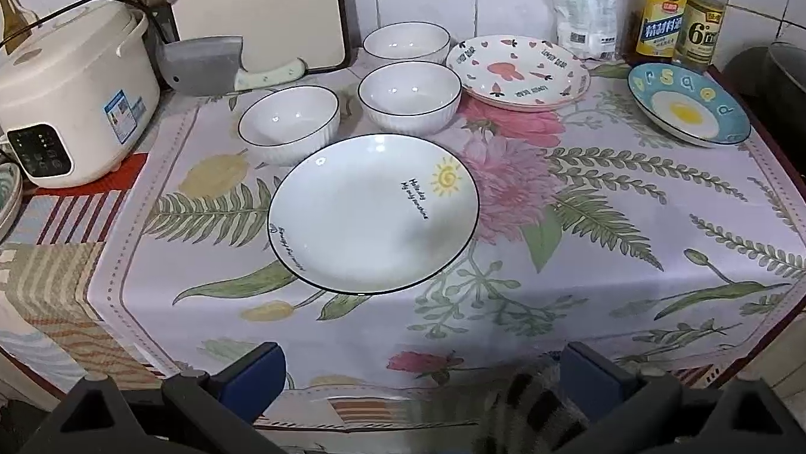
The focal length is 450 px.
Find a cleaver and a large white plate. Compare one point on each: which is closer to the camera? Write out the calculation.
Cleaver: at (195, 66), depth ≈ 60.1 cm
Large white plate: at (371, 215), depth ≈ 45.2 cm
Depths: 45.2 < 60.1
Closer to the camera: large white plate
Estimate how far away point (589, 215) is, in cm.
44.1
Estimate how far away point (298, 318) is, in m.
0.41
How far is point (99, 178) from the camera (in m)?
0.53
